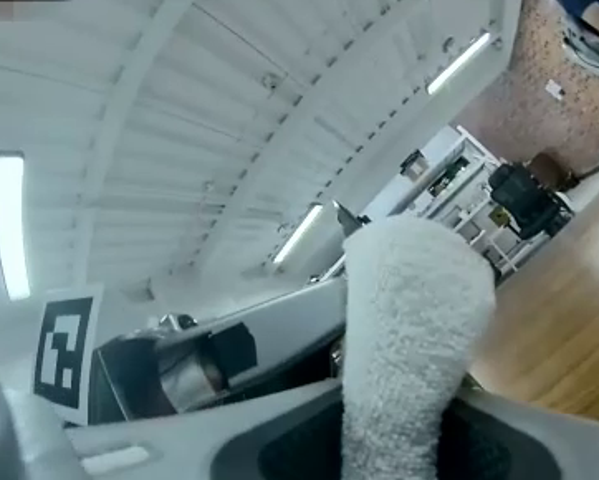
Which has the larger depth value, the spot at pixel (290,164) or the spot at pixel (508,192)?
The spot at pixel (290,164).
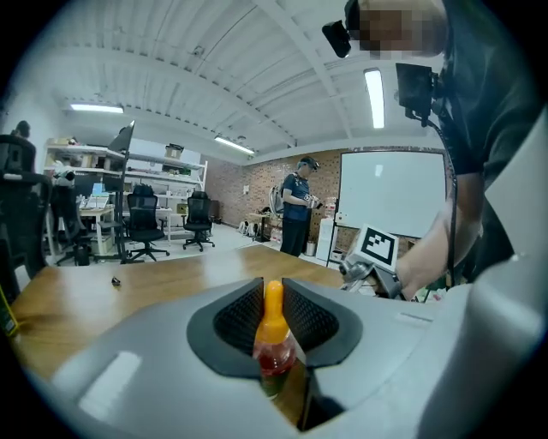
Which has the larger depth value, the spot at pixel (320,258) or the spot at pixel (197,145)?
The spot at pixel (197,145).
